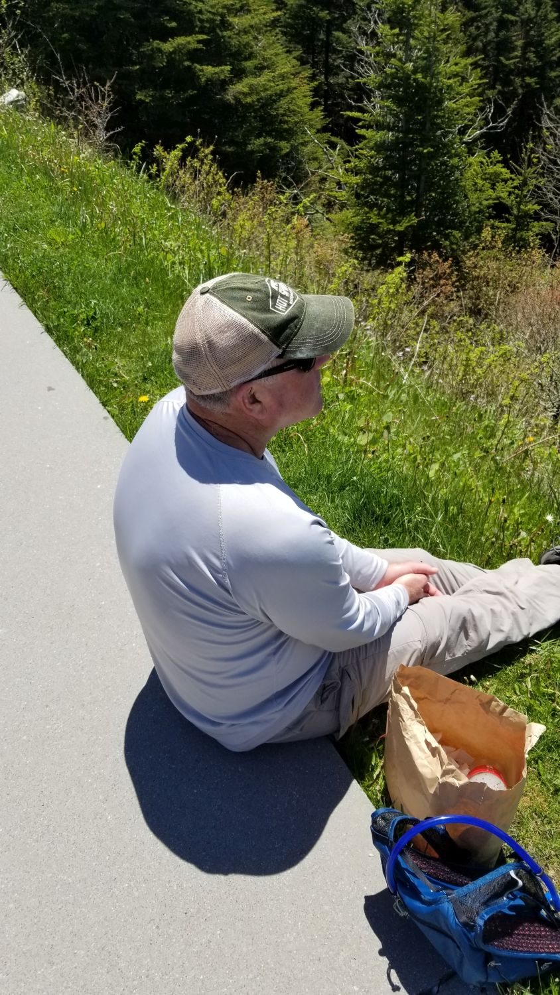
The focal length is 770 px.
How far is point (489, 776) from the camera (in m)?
2.025
